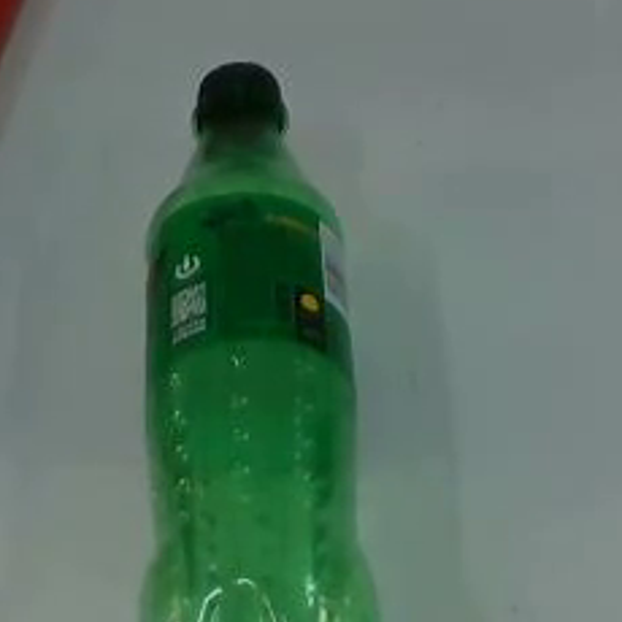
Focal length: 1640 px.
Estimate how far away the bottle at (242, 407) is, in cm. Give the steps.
Real size ≈ 5.7 cm
Edges: (147, 407), (352, 407)
Apparent size = 352 − 147 = 205 px
Distance = focal length × real size ÷ apparent size = 1640 × 5.7 ÷ 205 = 45.6 cm
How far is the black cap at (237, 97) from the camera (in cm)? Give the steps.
Real size ≈ 2.7 cm
Edges: (198, 97), (279, 97)
Apparent size = 279 − 198 = 81 px
Distance = focal length × real size ÷ apparent size = 1640 × 2.7 ÷ 81 = 54.7 cm
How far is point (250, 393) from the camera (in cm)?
43.8
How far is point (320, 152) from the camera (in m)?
0.586
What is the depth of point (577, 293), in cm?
53.4
